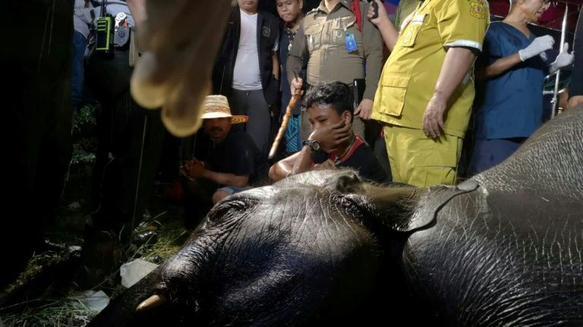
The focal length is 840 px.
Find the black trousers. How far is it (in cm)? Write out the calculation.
Position in the image: (122, 146)
Endpoints: (118, 51), (127, 234)
Apparent size = sqrt((127 - 118)**2 + (234 - 51)**2) = 183 px
Real size ~ 103.8 cm
Distance = focal length * real size / apparent size = 840 * 103.8 / 183 = 476.5 cm
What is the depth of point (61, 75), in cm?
444.4
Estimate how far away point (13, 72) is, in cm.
422.3
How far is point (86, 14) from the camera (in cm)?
444.4
